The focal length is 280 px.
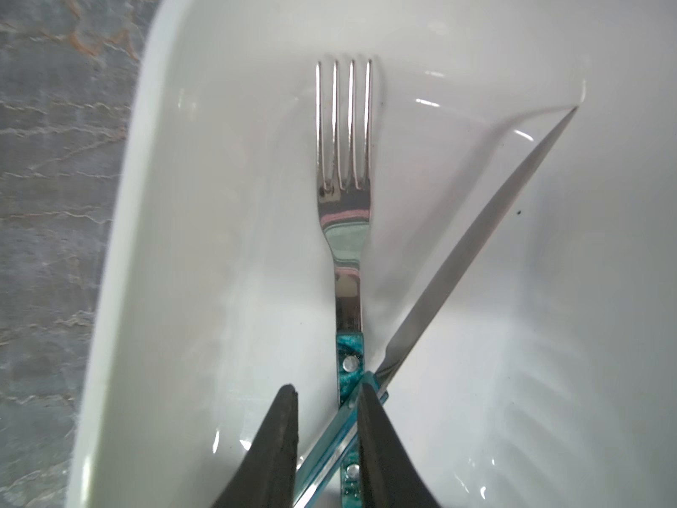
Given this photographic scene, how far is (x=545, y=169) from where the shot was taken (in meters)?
0.124

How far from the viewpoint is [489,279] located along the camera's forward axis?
0.129 metres

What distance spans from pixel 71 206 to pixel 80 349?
0.063 metres

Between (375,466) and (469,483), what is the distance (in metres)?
0.107

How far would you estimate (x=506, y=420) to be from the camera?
138 millimetres

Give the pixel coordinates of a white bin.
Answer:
[112,308]

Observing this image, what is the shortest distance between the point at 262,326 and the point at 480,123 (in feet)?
0.410

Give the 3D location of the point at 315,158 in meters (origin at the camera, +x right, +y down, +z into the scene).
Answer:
(-0.010, -0.039, 0.121)

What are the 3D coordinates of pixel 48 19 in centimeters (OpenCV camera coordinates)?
(-12.8, -9.6, 11.6)

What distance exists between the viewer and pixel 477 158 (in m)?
0.120

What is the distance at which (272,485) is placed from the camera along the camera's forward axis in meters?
0.061

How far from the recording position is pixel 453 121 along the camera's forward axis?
119 millimetres

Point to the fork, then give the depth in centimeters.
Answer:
[343, 176], 12.1 centimeters

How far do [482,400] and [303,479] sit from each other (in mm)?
85

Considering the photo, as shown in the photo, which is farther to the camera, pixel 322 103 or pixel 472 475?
pixel 472 475

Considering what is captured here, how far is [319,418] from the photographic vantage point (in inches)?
5.37

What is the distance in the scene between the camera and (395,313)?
132mm
